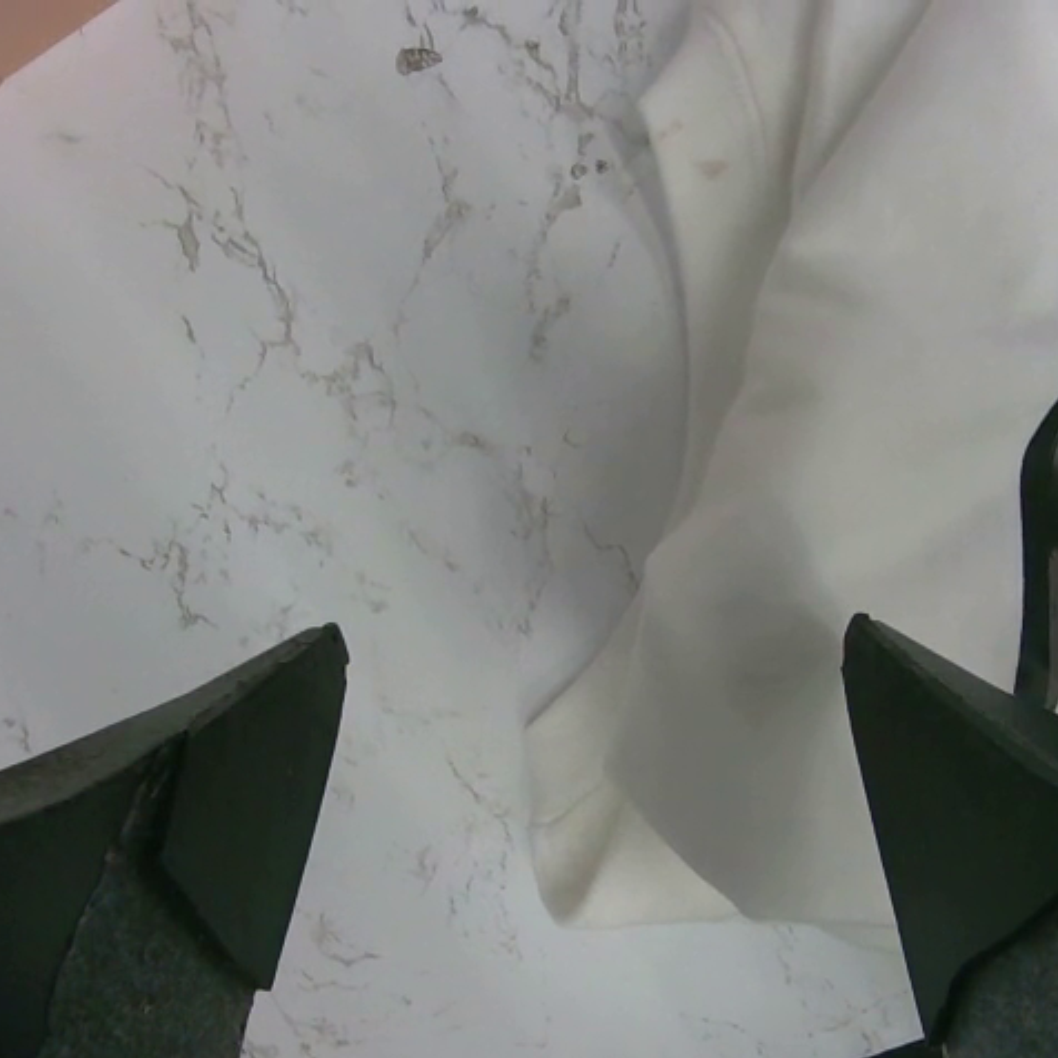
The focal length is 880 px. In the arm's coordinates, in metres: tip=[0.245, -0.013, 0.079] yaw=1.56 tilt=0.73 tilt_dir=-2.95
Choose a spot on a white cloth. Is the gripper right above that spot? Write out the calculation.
White cloth: pixel (885, 172)
Spot straight below the gripper: (643, 565)
Error right in the image ≈ 0.050 m
Error up in the image ≈ 0.086 m
Image right, in the arm's axes = (cos(yaw), sin(yaw)) = (cos(1.56), sin(1.56)) = (0.011, 1.000)
Image up, in the arm's axes = (-sin(yaw), cos(yaw)) = (-1.000, 0.011)
Move = error right · image right + error up · image up = 0.050 · (0.011, 1.000) + 0.086 · (-1.000, 0.011) = (-0.085, 0.051) m
Goal = tip + move = (0.245, -0.013) + (-0.085, 0.051) = (0.160, 0.038) m
Distance to move = √((-0.085)² + 0.051²) = 0.099 m
Lined up (within 0.02 m)? 0.099 ≥ 0.02, so no
